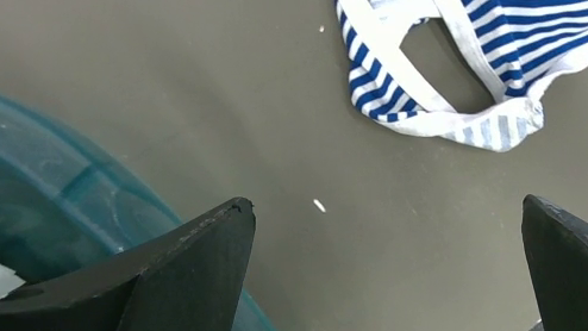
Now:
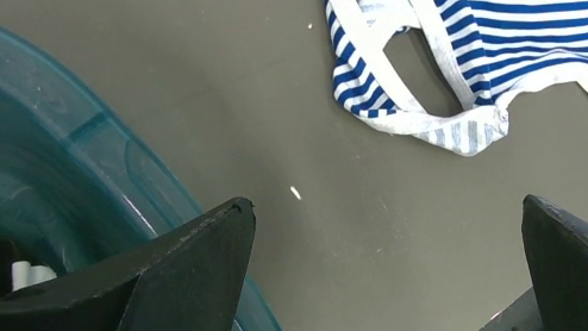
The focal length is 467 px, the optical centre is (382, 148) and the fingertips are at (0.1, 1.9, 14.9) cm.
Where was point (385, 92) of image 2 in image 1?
[405, 92]
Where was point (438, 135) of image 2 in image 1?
[466, 133]
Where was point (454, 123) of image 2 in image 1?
[482, 120]
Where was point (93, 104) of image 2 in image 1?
[80, 158]
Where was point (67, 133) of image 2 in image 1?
[57, 191]
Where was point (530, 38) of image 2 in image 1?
[566, 14]
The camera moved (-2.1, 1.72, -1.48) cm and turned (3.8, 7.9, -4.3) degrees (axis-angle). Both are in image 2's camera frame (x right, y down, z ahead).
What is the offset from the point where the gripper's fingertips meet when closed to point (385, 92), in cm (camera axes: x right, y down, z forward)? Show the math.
In image 1: (405, 92)
Lens distortion: small
Corrected for the turn = (405, 92) rotated by (-3.8, -7.9, 4.3) degrees = (344, 123)
Parallax in x = 344 - 385 = -41 px
Pixels from centre = 344 - 382 = -38 px
Depth = (focal length * move right - pixels from centre * move ahead) / parallax = (467 * (-2.1) - (-38) * (-1.48)) / (-41) = (-980.7 - 56.24) / (-41) = -1036.94 / (-41) = 25.3 cm
Right of the camera = (x - centre x) * depth / focal length = (385 - 382) * 25.3 / 467 = 0.2 cm
Down from the camera = (y - centre y) * depth / focal length = (92 - 148) * 25.3 / 467 = -3.0 cm
From the fingertips = (right, down, depth) - fingertips = (0.2, -3.0, 25.3) - (0.1, 1.9, 14.9) = (0.1, -4.9, 10.4) cm
Would closing now pinch that exact spot? no
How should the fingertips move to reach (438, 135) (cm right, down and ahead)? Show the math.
In image 1: (466, 133)
Lens distortion: small
Corrected for the turn = (466, 133) rotated by (-3.8, -7.9, 4.3) degrees = (401, 168)
Parallax in x = 401 - 438 = -37 px
Pixels from centre = 401 - 382 = 19 px
Depth = (focal length * move right - pixels from centre * move ahead) / parallax = (467 * (-2.1) - 19 * (-1.48)) / (-37) = (-980.7 - (-28.12)) / (-37) = -952.58 / (-37) = 25.7 cm
Right of the camera = (x - centre x) * depth / focal length = (438 - 382) * 25.7 / 467 = 3.1 cm
Down from the camera = (y - centre y) * depth / focal length = (135 - 148) * 25.7 / 467 = -0.7 cm
From the fingertips = (right, down, depth) - fingertips = (3.1, -0.7, 25.7) - (0.1, 1.9, 14.9) = (3.0, -2.6, 10.8) cm
Would closing now pinch that exact spot? no
